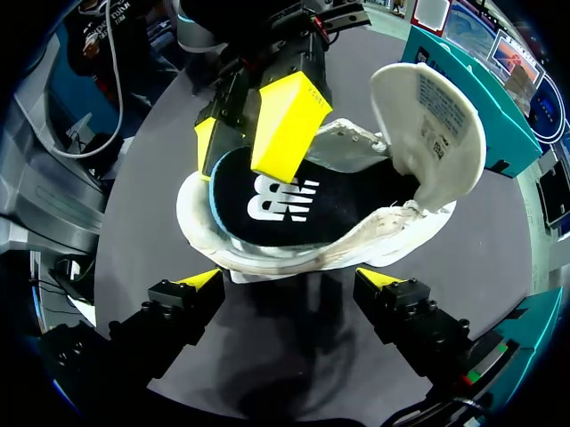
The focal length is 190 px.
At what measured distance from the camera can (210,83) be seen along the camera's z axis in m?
0.32

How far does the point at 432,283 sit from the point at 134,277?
39.2cm

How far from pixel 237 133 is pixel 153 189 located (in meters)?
0.20

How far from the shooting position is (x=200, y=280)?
0.09 meters

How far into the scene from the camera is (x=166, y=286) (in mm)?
66

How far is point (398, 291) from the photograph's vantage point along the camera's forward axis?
65mm

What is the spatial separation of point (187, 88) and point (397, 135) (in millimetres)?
426

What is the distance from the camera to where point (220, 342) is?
157mm

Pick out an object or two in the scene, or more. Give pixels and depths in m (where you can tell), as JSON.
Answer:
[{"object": "insole", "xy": [294, 209]}, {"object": "shoe", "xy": [391, 231], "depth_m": 0.104}]

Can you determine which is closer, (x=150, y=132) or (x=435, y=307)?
(x=435, y=307)

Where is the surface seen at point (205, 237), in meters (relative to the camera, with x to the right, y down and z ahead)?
(-0.046, 0.018, 0.096)

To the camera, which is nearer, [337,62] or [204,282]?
[204,282]

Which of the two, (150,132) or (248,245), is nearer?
(248,245)

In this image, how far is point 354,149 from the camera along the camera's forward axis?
0.432ft

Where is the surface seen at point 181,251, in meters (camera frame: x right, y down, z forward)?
(-0.129, 0.056, 0.195)

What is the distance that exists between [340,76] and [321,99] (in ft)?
1.09

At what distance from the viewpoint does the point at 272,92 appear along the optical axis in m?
0.07

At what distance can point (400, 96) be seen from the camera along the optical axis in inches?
2.97
